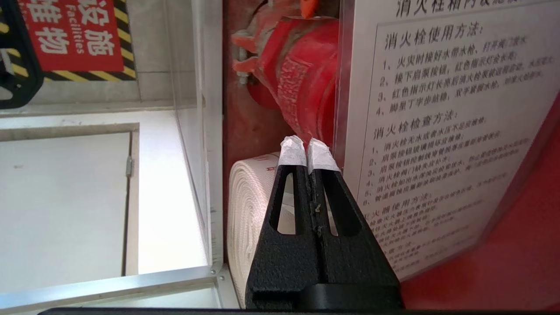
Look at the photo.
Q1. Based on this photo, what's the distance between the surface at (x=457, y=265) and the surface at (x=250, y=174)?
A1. About 24.5 cm.

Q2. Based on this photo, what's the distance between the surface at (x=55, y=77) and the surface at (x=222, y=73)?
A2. About 144.5 cm.

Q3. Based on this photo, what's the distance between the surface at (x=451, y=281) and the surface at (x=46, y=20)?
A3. About 170.2 cm.

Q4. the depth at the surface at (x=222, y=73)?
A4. About 36.4 cm.

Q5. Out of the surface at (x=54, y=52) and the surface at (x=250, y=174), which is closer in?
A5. The surface at (x=250, y=174).

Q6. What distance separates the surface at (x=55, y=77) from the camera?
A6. About 134.8 cm.

